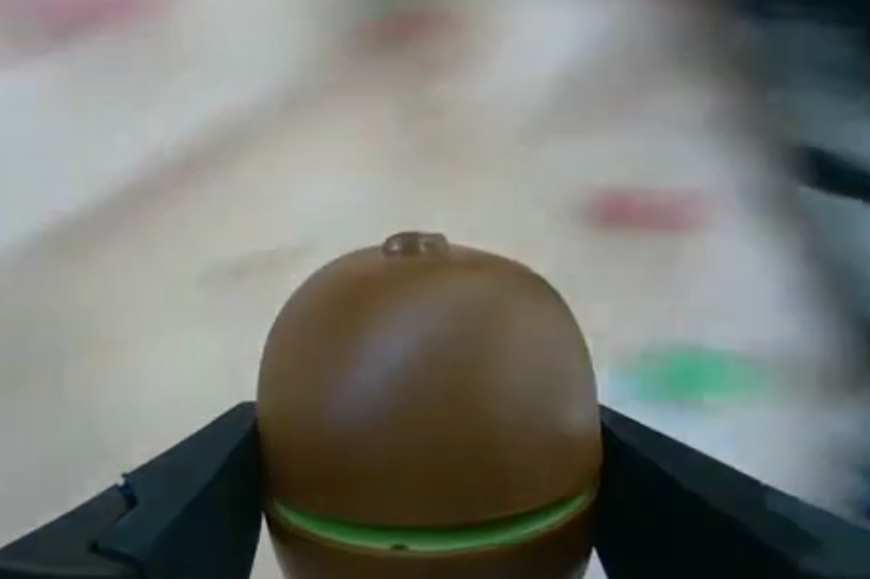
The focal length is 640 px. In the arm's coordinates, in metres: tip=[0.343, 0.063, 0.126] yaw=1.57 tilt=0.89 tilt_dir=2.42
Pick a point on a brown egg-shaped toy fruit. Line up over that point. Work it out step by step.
Brown egg-shaped toy fruit: at (429, 449)
Spot straight below the gripper: (419, 432)
Gap right in the picture ~ -0.021 m
Gap up in the picture ~ -0.005 m
Picture right, in the arm's axes = (cos(yaw), sin(yaw)) = (cos(1.57), sin(1.57)) = (0.001, 1.000)
Picture up, in the arm's axes = (-sin(yaw), cos(yaw)) = (-1.000, 0.001)
Move = gap right * picture right + gap up * picture up = -0.021 * (0.001, 1.000) + (-0.005) * (-1.000, 0.001) = (0.005, -0.021) m
Target = tip + move = (0.343, 0.063) + (0.005, -0.021) = (0.348, 0.042) m
Distance to move = sqrt(0.005**2 + (-0.021)**2) = 0.022 m
Already lined up (within 0.02 m)? 0.022 >= 0.02, so no
